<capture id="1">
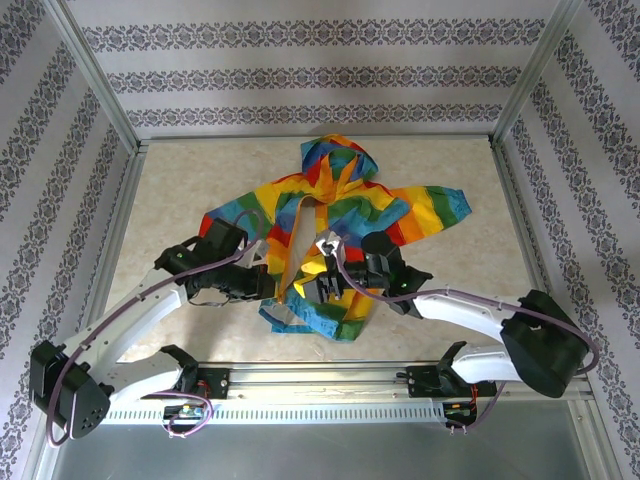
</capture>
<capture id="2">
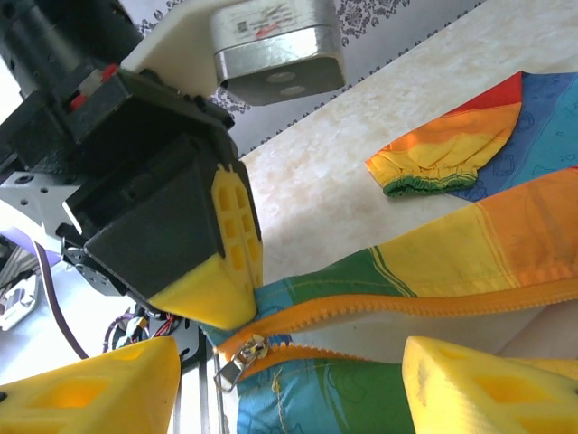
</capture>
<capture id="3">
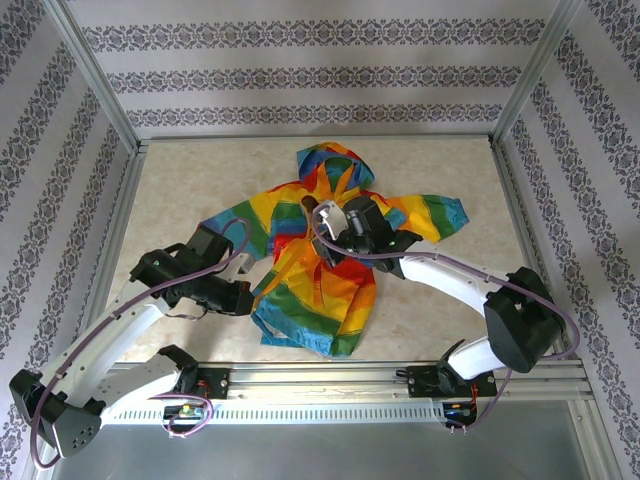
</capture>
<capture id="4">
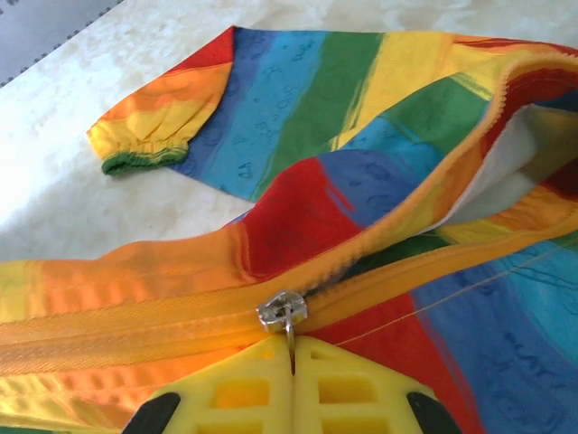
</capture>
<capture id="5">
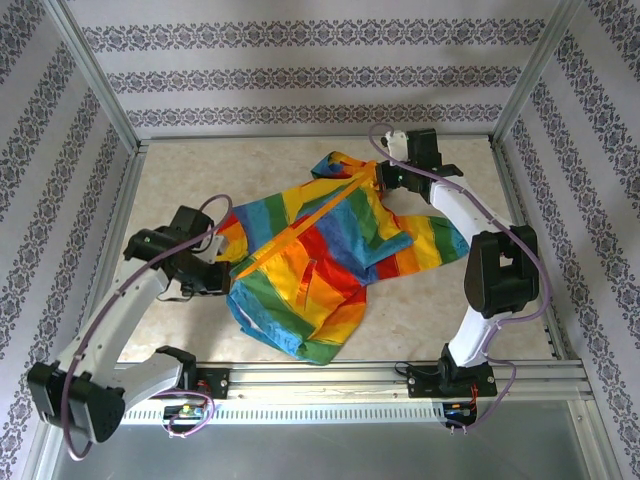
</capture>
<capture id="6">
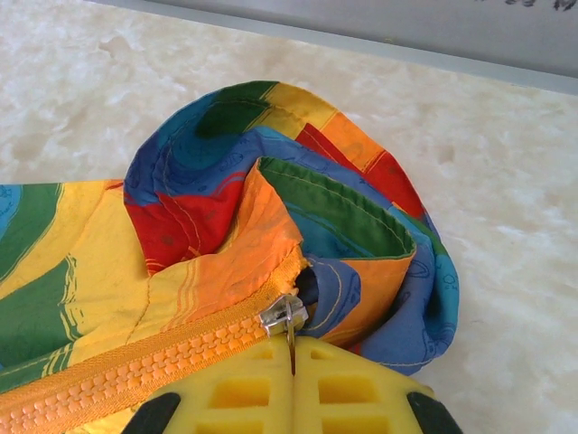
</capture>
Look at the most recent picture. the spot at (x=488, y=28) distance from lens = 0.305 m
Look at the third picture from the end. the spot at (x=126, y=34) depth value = 0.442 m
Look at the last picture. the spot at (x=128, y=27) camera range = 0.404 m
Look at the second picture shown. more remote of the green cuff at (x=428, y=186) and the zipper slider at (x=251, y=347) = The green cuff
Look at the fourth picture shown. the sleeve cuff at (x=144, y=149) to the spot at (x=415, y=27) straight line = 0.274 m
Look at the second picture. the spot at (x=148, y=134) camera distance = 0.125 m
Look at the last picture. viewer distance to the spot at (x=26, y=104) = 0.383 m
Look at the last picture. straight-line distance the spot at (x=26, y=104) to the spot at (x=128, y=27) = 0.141 m
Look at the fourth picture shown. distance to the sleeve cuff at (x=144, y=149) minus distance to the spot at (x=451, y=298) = 0.120 m
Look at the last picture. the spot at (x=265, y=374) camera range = 0.071 m
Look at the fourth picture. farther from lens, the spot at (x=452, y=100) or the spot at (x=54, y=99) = The spot at (x=54, y=99)
